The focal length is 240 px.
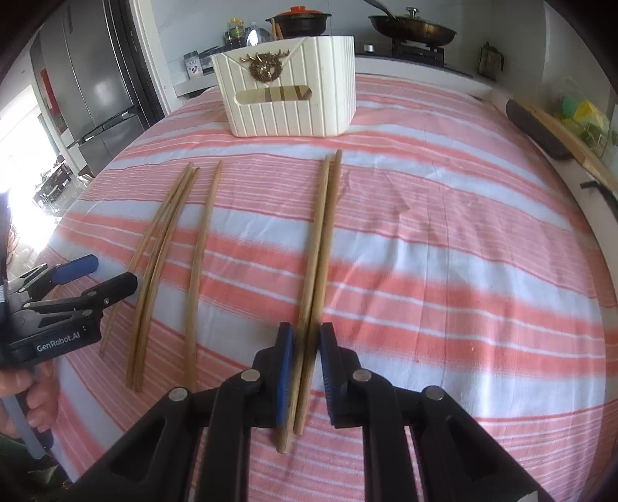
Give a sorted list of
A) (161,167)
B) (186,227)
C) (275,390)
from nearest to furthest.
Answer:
(275,390), (186,227), (161,167)

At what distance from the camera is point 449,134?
0.23m

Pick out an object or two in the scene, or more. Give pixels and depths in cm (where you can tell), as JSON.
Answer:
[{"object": "single chopstick", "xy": [199, 263], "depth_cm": 15.7}, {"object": "utensil holder", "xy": [287, 94], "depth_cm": 21.0}, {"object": "tablecloth", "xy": [463, 251], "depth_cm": 14.1}, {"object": "stove", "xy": [406, 50]}]

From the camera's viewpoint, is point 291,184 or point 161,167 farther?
point 161,167

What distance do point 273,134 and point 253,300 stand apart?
0.22 metres

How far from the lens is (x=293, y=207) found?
0.593 feet

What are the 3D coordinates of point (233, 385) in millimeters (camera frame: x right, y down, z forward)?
(-24, 40, 70)

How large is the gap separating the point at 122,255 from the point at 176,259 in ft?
0.25

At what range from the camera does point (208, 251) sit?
0.16 metres

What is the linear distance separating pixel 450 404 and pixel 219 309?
0.426ft

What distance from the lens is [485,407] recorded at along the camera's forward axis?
0.274 feet

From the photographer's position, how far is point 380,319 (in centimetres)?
12.5

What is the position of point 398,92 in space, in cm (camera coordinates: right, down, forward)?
(18.8, -35.2, 35.5)

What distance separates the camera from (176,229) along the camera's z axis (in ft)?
0.60

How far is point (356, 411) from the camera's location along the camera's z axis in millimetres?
66

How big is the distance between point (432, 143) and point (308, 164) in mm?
154

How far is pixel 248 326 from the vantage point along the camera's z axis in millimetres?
130

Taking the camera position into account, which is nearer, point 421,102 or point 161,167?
point 161,167
